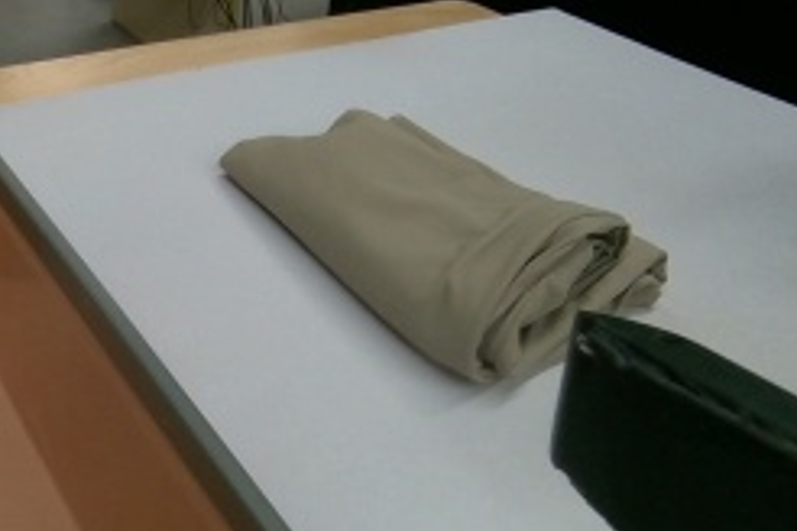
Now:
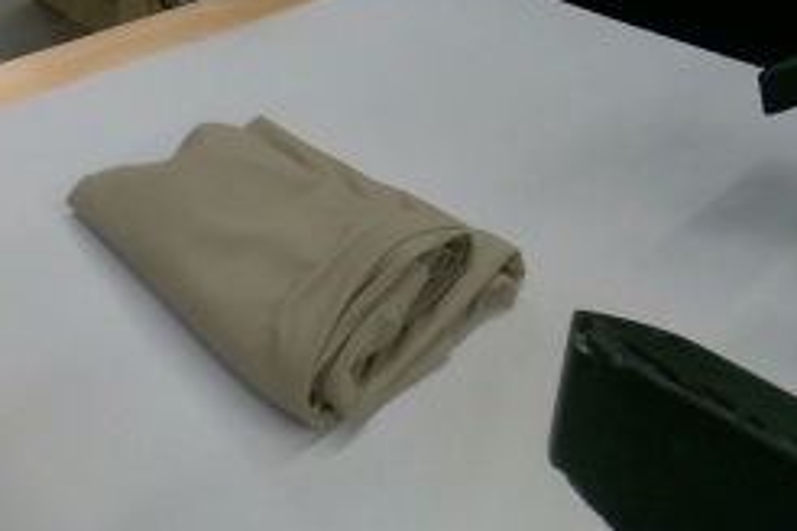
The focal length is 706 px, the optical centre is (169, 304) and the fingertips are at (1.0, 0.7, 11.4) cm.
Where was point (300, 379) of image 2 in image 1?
[472, 331]
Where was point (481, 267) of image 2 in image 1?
[630, 264]
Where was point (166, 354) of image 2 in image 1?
[321, 305]
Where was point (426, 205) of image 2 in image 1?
[574, 203]
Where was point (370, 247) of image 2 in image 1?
[542, 221]
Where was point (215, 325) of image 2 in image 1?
[380, 278]
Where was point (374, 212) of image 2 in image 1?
[531, 198]
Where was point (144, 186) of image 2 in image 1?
[303, 153]
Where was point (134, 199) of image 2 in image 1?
[295, 162]
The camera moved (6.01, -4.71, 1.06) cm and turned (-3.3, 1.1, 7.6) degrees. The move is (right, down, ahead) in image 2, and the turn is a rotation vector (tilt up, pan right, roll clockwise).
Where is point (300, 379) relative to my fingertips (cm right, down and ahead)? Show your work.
Same point in image 1: (472, 331)
Lens distortion: small
Without the rotation = (472, 331) rotated by (3.3, -1.1, -7.6) degrees = (455, 251)
Disparity in x = 455 − 300 = 155 px
Pixels from centre = 455 − 169 = 286 px
Depth = (focal length × move right − pixels from centre × move ahead) / disparity = (706 × 6.01 − 286 × 1.06) / 155 = (4243.06 − 303.16) / 155 = 3939.9 / 155 = 25.4 cm
Right of the camera = (x − centre x) × depth / focal length = (300 − 169) × 25.4 / 706 = 4.7 cm
Down from the camera = (y − centre y) × depth / focal length = (379 − 304) × 25.4 / 706 = 2.7 cm
Offset = (right, down, depth) − fingertips = (4.7, 2.7, 25.4) − (1.0, 0.7, 11.4) = (3.7, 2.0, 14.0) cm
Would closing now pinch that exact spot? no
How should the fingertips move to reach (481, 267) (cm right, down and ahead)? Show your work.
Same point in image 1: (630, 264)
Lens distortion: small
Without the rotation = (630, 264) rotated by (3.3, -1.1, -7.6) degrees = (602, 164)
Disparity in x = 602 − 481 = 121 px
Pixels from centre = 602 − 169 = 433 px
Depth = (focal length × move right − pixels from centre × move ahead) / disparity = (706 × 6.01 − 433 × 1.06) / 121 = (4243.06 − 458.98) / 121 = 3784.08 / 121 = 31.3 cm
Right of the camera = (x − centre x) × depth / focal length = (481 − 169) × 31.3 / 706 = 13.8 cm
Down from the camera = (y − centre y) × depth / focal length = (267 − 304) × 31.3 / 706 = -1.6 cm
Offset = (right, down, depth) − fingertips = (13.8, -1.6, 31.3) − (1.0, 0.7, 11.4) = (12.8, -2.3, 19.9) cm
Would closing now pinch that exact spot? no
